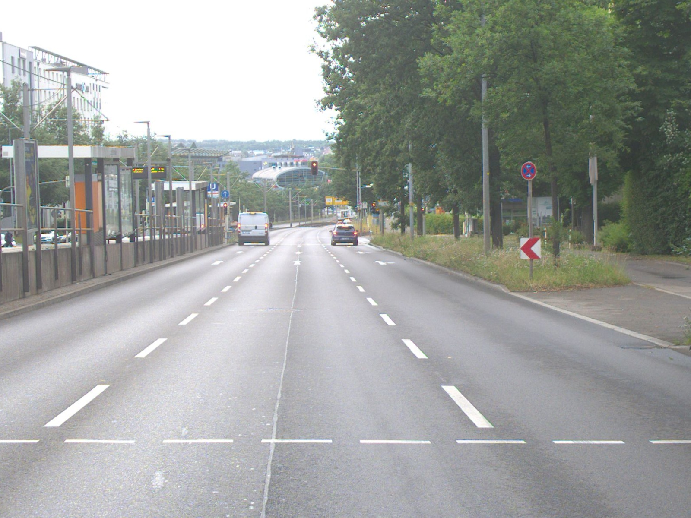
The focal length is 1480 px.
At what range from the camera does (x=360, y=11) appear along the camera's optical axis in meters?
43.9

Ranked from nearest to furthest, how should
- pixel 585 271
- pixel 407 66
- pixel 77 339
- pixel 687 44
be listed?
pixel 77 339
pixel 585 271
pixel 407 66
pixel 687 44

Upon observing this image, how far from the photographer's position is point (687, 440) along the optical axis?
427 inches

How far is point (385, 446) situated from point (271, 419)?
1.72 m

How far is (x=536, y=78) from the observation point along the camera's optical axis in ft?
124

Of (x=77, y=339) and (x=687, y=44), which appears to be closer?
(x=77, y=339)

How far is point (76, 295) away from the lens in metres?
30.2

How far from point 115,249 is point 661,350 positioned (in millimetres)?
24014

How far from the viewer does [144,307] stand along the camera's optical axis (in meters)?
27.5

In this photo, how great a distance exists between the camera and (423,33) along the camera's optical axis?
44.2 metres

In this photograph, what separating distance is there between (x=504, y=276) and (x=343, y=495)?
29.8 metres

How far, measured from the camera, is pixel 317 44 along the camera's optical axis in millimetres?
47784

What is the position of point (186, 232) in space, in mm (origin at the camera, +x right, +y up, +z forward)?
(-6638, 1111, 61794)

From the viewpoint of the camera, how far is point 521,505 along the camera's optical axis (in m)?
8.43

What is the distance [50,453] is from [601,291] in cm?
2488

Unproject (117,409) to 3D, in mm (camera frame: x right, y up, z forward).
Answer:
(-1932, -1264, 12513)

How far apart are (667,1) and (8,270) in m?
28.3

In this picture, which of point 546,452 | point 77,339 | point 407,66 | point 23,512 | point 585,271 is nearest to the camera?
point 23,512

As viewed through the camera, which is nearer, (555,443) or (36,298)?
(555,443)

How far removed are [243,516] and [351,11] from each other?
122 ft

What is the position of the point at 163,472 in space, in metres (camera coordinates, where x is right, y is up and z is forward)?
(-1.15, -1.35, 9.35)

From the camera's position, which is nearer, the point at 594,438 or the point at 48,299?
the point at 594,438

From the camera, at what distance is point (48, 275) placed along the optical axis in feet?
100.0
